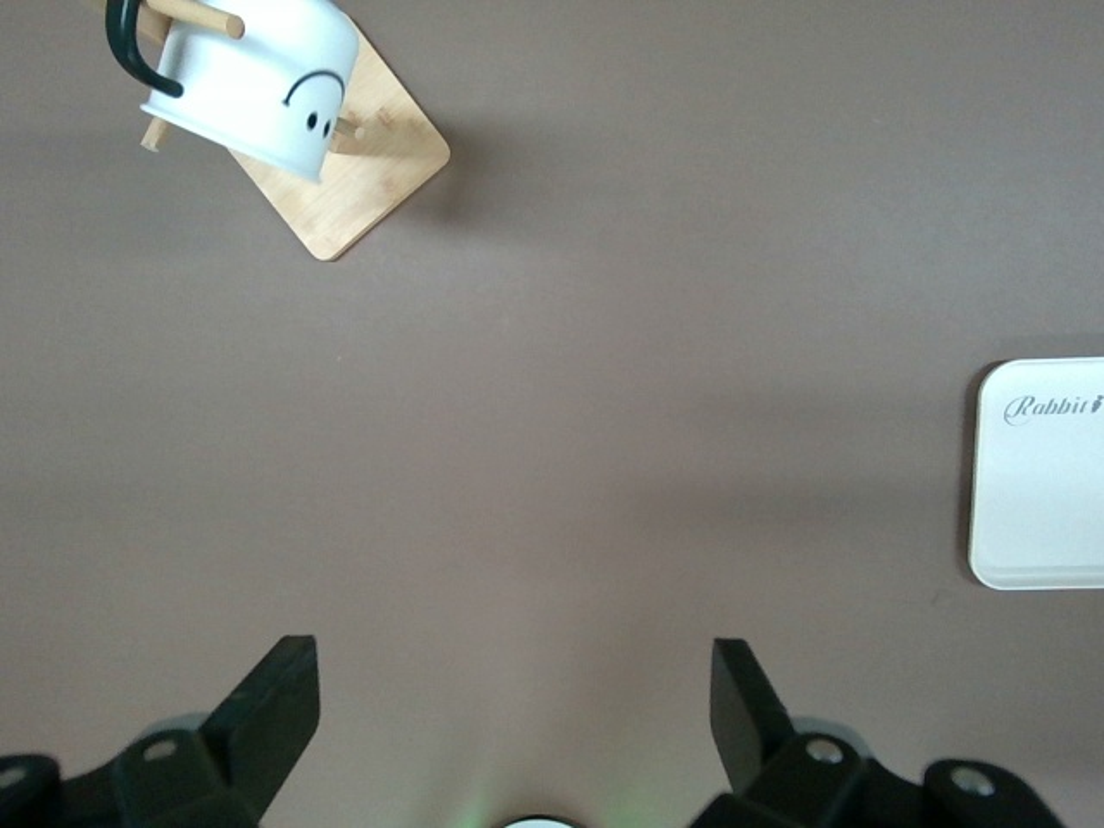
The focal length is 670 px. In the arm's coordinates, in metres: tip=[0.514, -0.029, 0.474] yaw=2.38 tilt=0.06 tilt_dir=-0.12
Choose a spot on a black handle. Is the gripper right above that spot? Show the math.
Black handle: pixel (121, 38)
Where the gripper would land: (573, 422)
Offset right in the picture ≈ -0.189 m
Offset up in the picture ≈ 0.218 m
Picture right, in the arm's axes = (cos(yaw), sin(yaw)) = (cos(2.38), sin(2.38)) = (-0.724, 0.690)
Picture up, in the arm's axes = (-sin(yaw), cos(yaw)) = (-0.690, -0.724)
Move = offset right × picture right + offset up × picture up = -0.189 × (-0.724, 0.690) + 0.218 × (-0.690, -0.724) = (-0.014, -0.288) m
Target = tip + move = (0.514, -0.029) + (-0.014, -0.288) = (0.500, -0.317) m
Distance to move = √((-0.014)² + (-0.288)²) = 0.288 m
Lined up (within 0.02 m)? 0.288 ≥ 0.02, so no
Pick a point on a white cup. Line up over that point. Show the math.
White cup: pixel (263, 94)
Where the gripper would land: (573, 422)
Offset right in the picture ≈ -0.139 m
Offset up in the picture ≈ 0.202 m
Picture right, in the arm's axes = (cos(yaw), sin(yaw)) = (cos(2.38), sin(2.38)) = (-0.724, 0.690)
Picture up, in the arm's axes = (-sin(yaw), cos(yaw)) = (-0.690, -0.724)
Move = offset right × picture right + offset up × picture up = -0.139 × (-0.724, 0.690) + 0.202 × (-0.690, -0.724) = (-0.039, -0.242) m
Target = tip + move = (0.514, -0.029) + (-0.039, -0.242) = (0.475, -0.271) m
Distance to move = √((-0.039)² + (-0.242)²) = 0.245 m
Lined up before the move (within 0.02 m)? 0.245 ≥ 0.02, so no
